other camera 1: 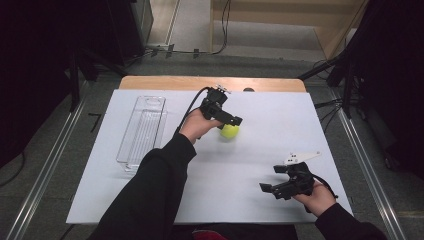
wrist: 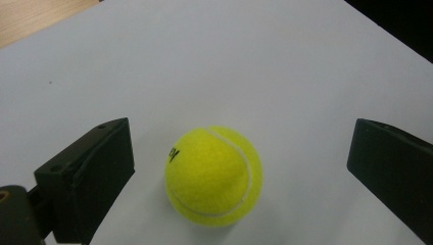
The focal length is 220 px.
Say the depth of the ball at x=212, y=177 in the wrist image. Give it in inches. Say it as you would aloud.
Five inches.
